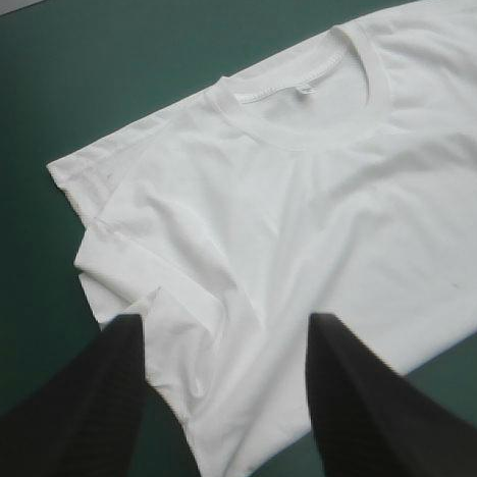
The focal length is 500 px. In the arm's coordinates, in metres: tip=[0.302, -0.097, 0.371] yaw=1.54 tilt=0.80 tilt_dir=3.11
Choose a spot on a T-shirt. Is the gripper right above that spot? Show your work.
T-shirt: at (363, 177)
Going straight down, the gripper lands at: (231, 416)
Gap right in the picture ≈ 0.131 m
Gap up in the picture ≈ 0.205 m
Picture right, in the arm's axes = (cos(yaw), sin(yaw)) = (cos(1.54), sin(1.54)) = (0.031, 1.000)
Picture up, in the arm's axes = (-sin(yaw), cos(yaw)) = (-1.000, 0.031)
Move = gap right × picture right + gap up × picture up = 0.131 × (0.031, 1.000) + 0.205 × (-1.000, 0.031) = (-0.201, 0.137) m
Target = tip + move = (0.302, -0.097) + (-0.201, 0.137) = (0.101, 0.040) m
Distance to move = √((-0.201)² + 0.137²) = 0.243 m
Lined up (within 0.02 m)? 0.243 ≥ 0.02, so no
